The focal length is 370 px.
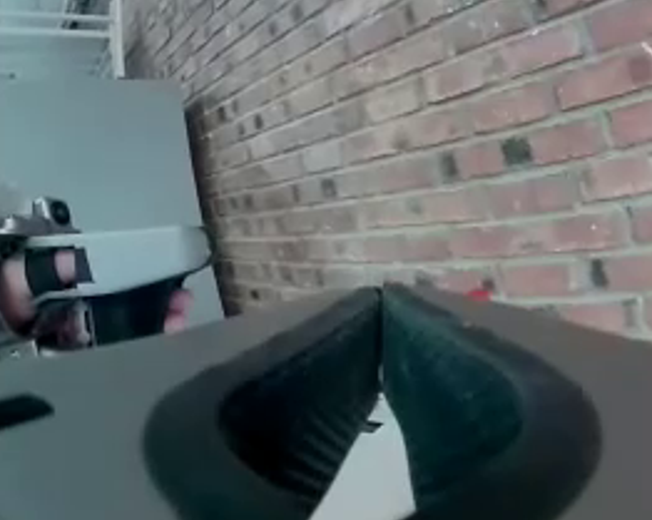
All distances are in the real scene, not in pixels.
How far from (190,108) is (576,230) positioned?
104.0 centimetres

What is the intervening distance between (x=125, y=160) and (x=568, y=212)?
90.6 cm

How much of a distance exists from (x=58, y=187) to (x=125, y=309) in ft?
2.450

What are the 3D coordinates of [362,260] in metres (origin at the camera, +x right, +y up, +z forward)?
(0.065, -0.001, 0.707)

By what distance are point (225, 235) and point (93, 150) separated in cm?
40.9

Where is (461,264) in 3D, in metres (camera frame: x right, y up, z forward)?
(0.200, -0.015, 0.559)

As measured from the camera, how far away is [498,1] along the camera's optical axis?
363mm

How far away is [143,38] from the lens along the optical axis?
1.237m

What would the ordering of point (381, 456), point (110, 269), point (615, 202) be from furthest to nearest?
1. point (381, 456)
2. point (615, 202)
3. point (110, 269)

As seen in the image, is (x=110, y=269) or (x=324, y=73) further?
(x=324, y=73)

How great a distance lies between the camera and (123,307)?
22.5 cm

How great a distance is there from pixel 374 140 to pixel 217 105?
534mm

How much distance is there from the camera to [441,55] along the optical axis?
451mm

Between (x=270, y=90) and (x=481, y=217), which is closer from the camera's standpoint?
(x=481, y=217)

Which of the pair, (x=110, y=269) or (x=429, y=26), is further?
(x=429, y=26)

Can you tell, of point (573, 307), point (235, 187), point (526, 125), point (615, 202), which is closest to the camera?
point (615, 202)

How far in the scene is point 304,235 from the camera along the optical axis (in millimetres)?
806

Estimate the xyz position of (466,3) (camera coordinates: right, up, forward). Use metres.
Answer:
(0.186, 0.330, 0.393)

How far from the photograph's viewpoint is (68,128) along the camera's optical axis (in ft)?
2.506

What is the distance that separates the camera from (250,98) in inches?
31.81

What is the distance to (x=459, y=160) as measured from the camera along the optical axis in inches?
19.54

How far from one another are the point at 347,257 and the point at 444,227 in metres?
0.227

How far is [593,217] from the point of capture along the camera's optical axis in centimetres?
39.5
